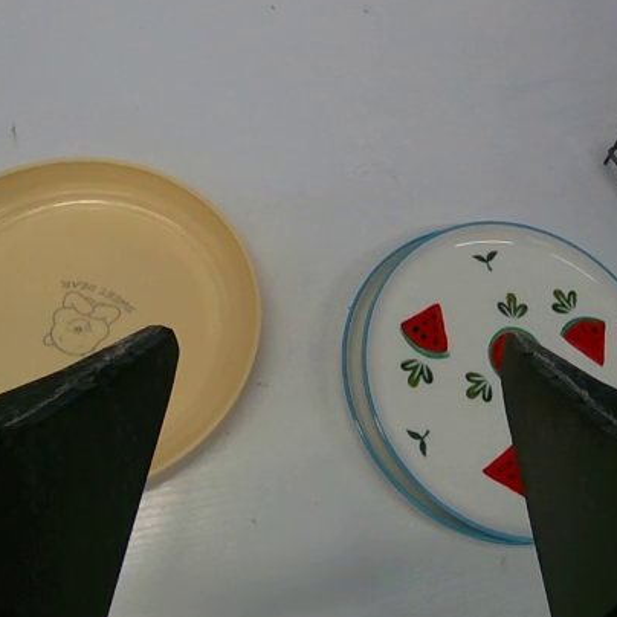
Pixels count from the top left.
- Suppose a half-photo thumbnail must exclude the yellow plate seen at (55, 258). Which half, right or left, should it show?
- Right
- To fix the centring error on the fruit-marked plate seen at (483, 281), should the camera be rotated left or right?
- Right
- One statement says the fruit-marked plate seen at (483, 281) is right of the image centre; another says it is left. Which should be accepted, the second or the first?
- The first
